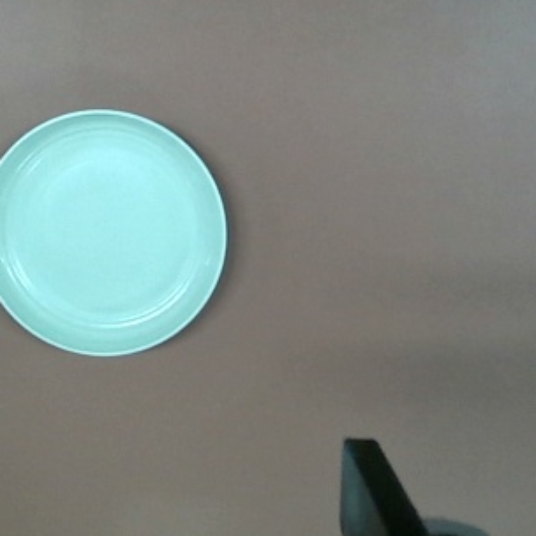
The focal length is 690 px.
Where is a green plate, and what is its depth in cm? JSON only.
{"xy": [101, 219], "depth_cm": 56.5}
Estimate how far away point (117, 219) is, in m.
0.56
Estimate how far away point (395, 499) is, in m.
0.12
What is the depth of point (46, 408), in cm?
59.3
